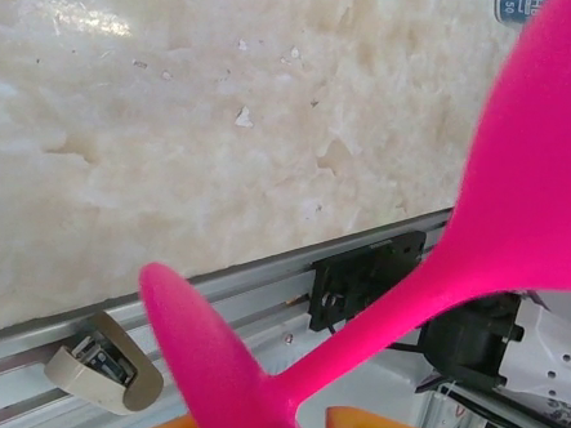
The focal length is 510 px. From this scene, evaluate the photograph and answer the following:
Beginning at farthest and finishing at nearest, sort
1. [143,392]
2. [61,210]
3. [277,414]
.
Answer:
[143,392]
[61,210]
[277,414]

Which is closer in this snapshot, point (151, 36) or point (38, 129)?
point (38, 129)

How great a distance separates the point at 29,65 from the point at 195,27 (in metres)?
0.089

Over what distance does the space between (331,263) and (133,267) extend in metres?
0.197

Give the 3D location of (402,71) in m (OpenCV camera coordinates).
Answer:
(0.101, -0.122, 0.444)

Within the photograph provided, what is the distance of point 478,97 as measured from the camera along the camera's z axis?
59.1 cm

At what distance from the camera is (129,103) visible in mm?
253

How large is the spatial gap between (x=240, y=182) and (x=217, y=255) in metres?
0.051

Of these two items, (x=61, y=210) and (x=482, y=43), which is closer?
(x=61, y=210)

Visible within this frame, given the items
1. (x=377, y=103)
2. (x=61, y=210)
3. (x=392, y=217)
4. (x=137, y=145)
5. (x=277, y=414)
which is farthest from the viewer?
(x=392, y=217)

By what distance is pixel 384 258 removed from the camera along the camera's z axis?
49.2 cm

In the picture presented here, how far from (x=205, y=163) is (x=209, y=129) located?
2.0 cm

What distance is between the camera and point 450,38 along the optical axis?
0.493 metres

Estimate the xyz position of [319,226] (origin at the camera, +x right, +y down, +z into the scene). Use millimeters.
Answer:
(28, 11, 419)

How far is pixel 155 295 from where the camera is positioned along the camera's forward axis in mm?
77

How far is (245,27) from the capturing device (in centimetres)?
29.5

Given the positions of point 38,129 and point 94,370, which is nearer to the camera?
point 38,129

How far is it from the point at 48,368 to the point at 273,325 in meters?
0.197

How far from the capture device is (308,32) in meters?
0.337

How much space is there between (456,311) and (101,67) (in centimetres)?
33.1

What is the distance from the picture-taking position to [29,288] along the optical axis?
24.1 cm

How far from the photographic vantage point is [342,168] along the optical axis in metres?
0.419

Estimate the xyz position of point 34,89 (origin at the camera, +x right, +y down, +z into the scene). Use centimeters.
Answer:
(-10.6, -5.2, 21.6)
